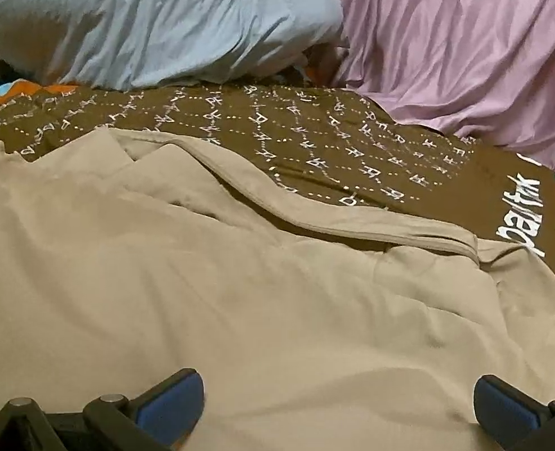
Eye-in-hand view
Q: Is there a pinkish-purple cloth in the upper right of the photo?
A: Yes, there is.
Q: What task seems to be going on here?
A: The gripper seems to be handling or arranging a beige cloth item on a bed.
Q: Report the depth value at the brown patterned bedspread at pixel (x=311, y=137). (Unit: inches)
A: About 25.8 in
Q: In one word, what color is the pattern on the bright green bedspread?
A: White, though the bedspread is brown rather than bright green.
